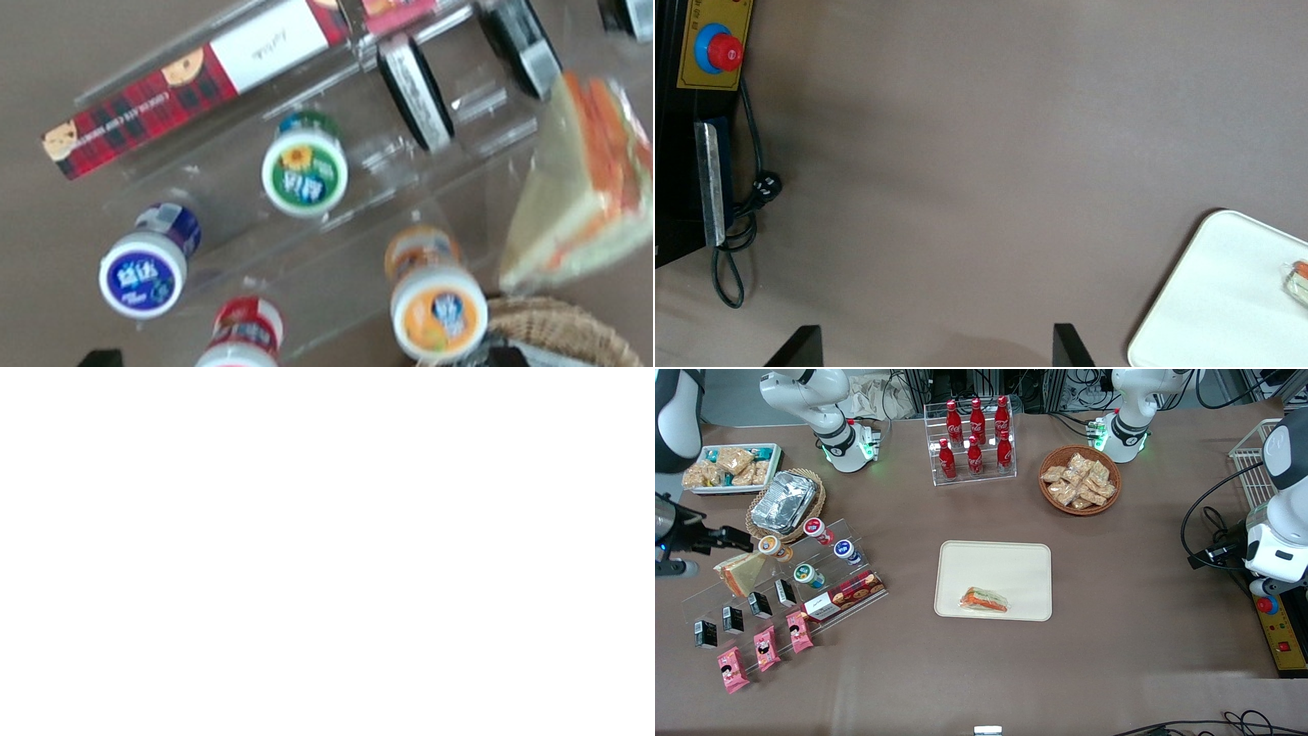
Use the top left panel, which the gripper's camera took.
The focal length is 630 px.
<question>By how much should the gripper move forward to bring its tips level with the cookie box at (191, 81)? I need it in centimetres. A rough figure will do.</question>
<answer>Approx. 30cm</answer>
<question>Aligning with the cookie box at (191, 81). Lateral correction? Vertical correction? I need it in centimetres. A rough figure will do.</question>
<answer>Left 11cm / up 6cm</answer>
